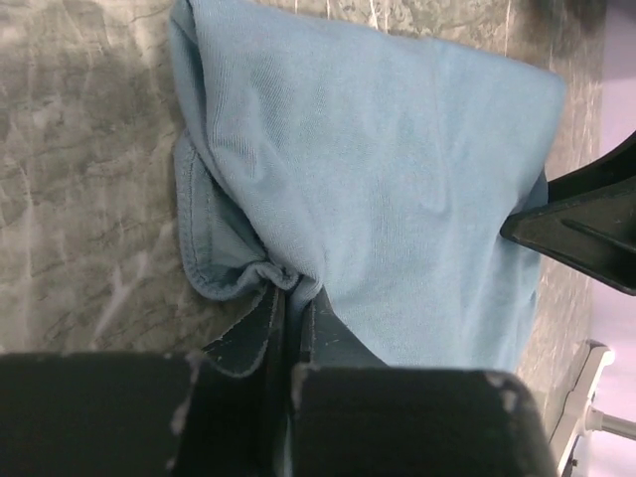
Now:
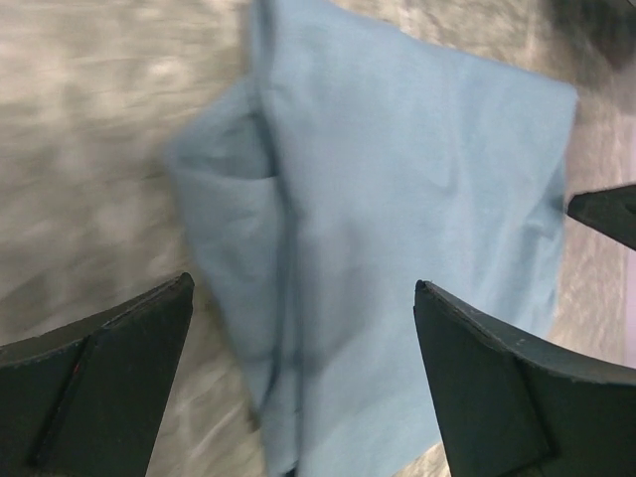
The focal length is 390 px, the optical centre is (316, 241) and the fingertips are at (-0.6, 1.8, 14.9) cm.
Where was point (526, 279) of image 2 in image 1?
[510, 291]
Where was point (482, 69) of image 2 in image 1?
[467, 62]
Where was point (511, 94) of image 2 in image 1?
[498, 91]
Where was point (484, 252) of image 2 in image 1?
[468, 274]
